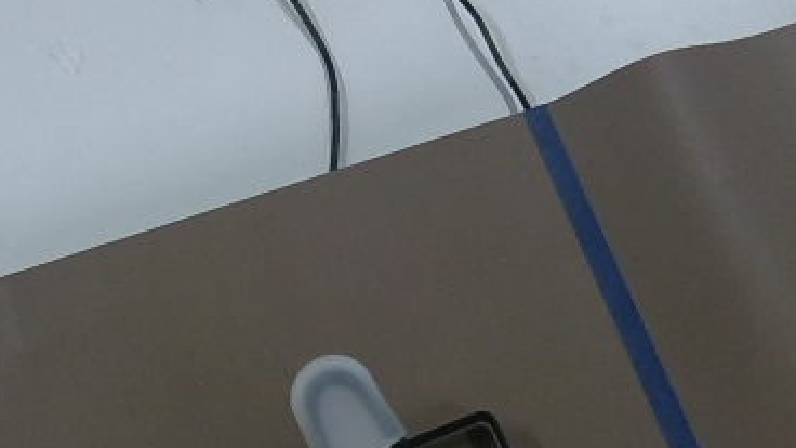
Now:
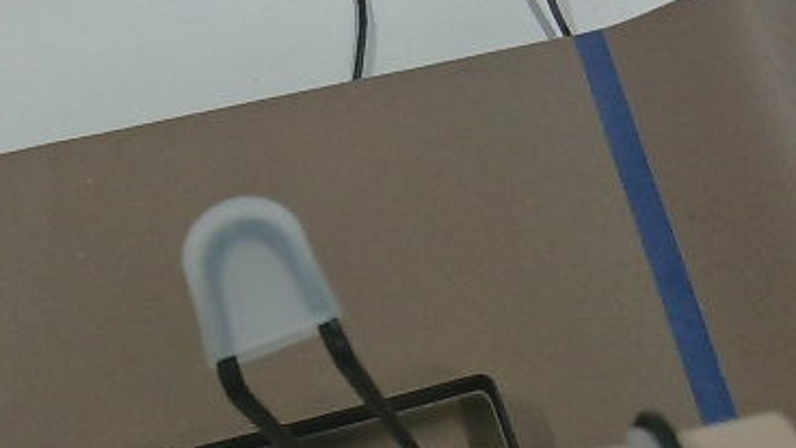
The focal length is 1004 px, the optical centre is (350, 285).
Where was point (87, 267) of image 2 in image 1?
[145, 351]
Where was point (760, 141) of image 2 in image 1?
[684, 190]
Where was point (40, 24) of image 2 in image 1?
[47, 117]
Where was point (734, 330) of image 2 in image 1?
[677, 349]
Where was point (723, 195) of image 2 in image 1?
[658, 239]
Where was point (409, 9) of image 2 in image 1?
[374, 72]
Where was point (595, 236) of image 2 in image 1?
[560, 283]
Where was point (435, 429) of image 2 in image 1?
out of view
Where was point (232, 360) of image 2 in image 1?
out of view
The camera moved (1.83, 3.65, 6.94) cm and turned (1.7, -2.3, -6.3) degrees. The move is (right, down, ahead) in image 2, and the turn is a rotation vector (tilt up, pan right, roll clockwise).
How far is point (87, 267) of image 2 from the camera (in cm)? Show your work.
Match in image 1: (145, 351)
Lens distortion: small
With the camera's turn undone = (145, 351) rotated by (-1.7, 2.3, 6.3) degrees = (179, 360)
Shift in y = 360 − 267 = 93 px
Pixels from centre = 360 − 285 = 75 px
Depth = (focal length × move down − pixels from centre × move ahead) / shift = (1004 × 3.65 − 75 × 6.94) / 93 = (3664.6 − 520.5) / 93 = 3144.1 / 93 = 33.8 cm
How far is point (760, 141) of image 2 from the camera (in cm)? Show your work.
Match in image 1: (684, 190)
Lens distortion: small
With the camera's turn undone = (684, 190) rotated by (-1.7, 2.3, 6.3) degrees = (736, 259)
Shift in y = 259 − 141 = 118 px
Pixels from centre = 259 − 285 = -26 px
Depth = (focal length × move down − pixels from centre × move ahead) / shift = (1004 × 3.65 − (-26) × 6.94) / 118 = (3664.6 − (-180.44)) / 118 = 3845.04 / 118 = 32.6 cm
